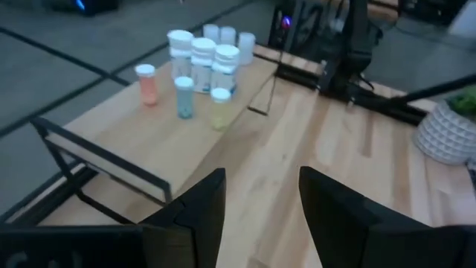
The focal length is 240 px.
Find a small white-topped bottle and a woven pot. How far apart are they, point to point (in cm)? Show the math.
Small white-topped bottle: pixel (204, 45), depth ≈ 39.0 cm
Woven pot: pixel (445, 135), depth ≈ 56.9 cm
Offset in the image plane ≈ 56.8 cm
Depth offset = 56.9 - 39.0 = 17.9 cm
Distance = sqrt(offset in the image plane^2 + depth offset^2) = sqrt(56.8^2 + 17.9^2) = 59.6 cm
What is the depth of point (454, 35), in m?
3.70
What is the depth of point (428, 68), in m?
2.66
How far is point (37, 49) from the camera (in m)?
2.09
